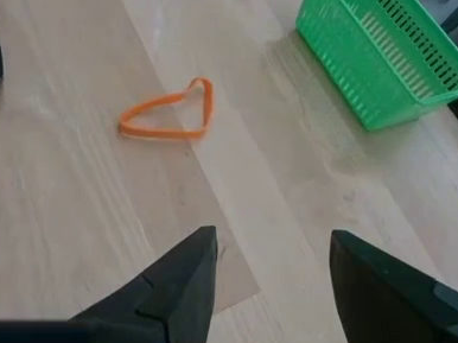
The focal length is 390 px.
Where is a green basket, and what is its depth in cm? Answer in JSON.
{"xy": [402, 42], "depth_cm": 37.2}
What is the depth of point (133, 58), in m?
0.259
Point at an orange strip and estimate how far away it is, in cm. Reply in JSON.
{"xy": [139, 132], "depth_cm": 22.9}
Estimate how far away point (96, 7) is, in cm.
26.9
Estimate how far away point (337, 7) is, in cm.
30.2
